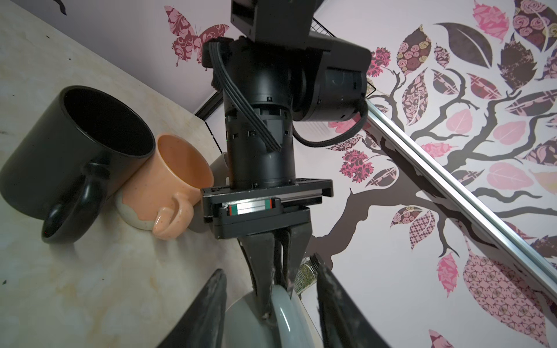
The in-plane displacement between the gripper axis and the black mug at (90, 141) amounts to 14 cm left and 3 cm up.
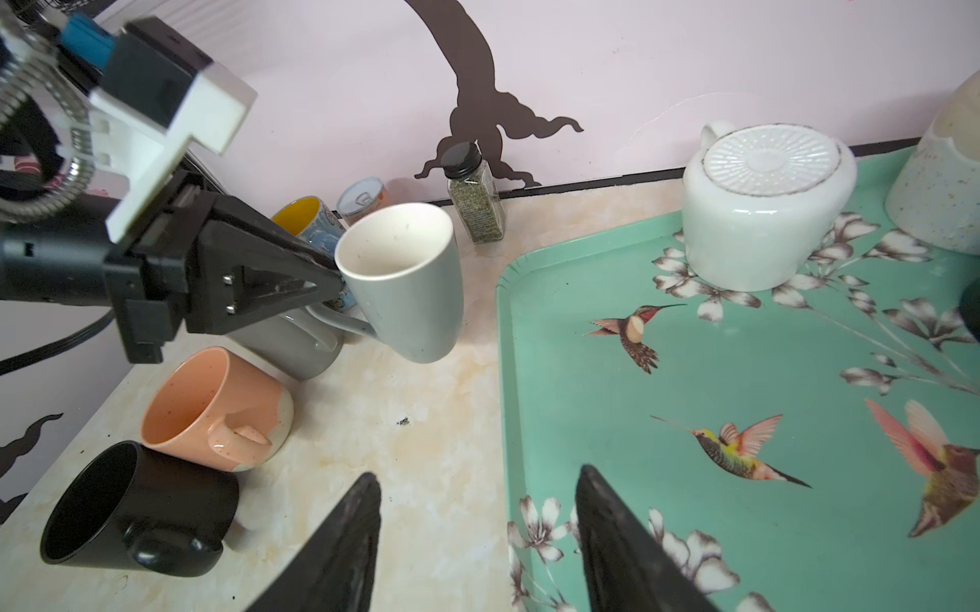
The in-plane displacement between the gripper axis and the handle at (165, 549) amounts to 22 cm left and 18 cm down.
